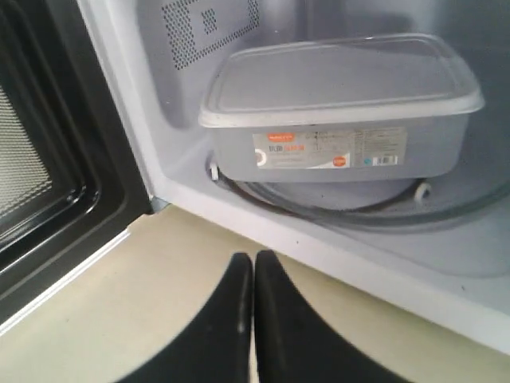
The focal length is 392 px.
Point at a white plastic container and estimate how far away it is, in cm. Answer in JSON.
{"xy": [335, 88], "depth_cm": 27.5}
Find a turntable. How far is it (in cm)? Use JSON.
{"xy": [446, 209], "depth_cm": 26.9}
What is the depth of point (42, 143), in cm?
27.1
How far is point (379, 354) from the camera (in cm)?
24.9
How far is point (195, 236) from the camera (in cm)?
34.4
